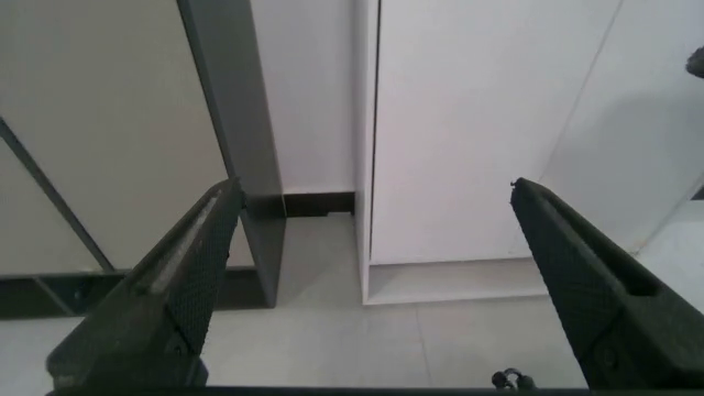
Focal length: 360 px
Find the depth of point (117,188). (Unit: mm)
466

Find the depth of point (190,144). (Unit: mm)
424

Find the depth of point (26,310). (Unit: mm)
652

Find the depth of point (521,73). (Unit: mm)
384

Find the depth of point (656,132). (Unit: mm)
449

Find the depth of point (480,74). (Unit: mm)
384

